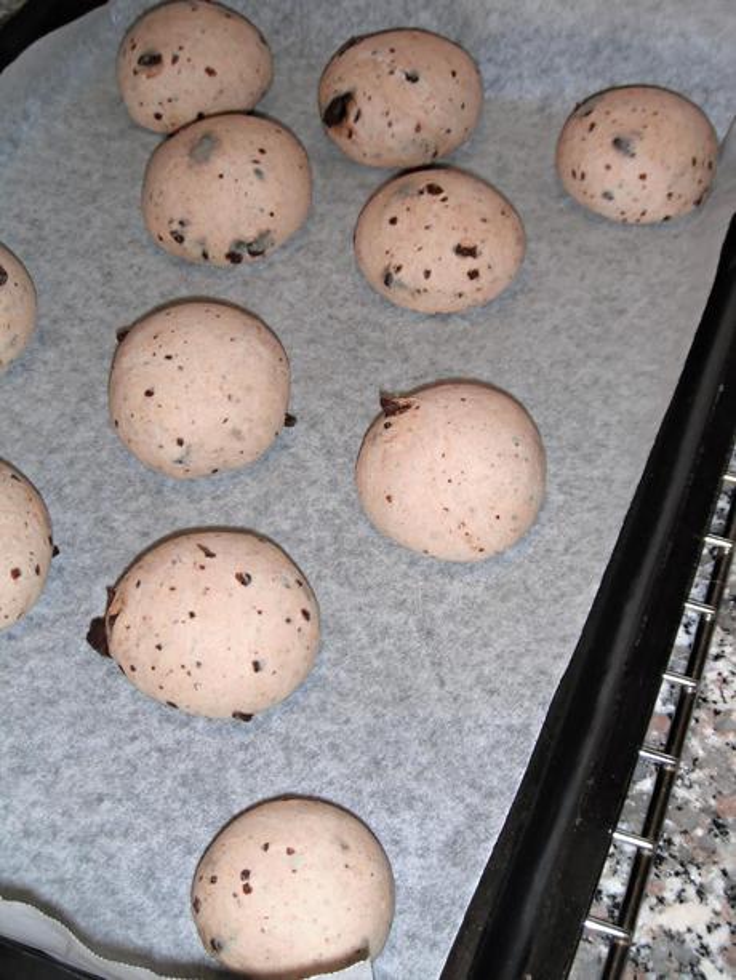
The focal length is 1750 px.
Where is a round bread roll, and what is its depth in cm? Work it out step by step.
Location: (213, 624)
Endpoints: (93, 622), (319, 632)
Span in pixels = √((319 − 93)² + (632 − 622)²) = 226 px
Physical span ≈ 6.9 cm
Depth = focal length × physical span ÷ span in pixels = 1750 × 6.9 ÷ 226 = 53.4 cm
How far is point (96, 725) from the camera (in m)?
0.545
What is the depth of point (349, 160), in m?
0.666
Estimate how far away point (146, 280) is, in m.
0.635
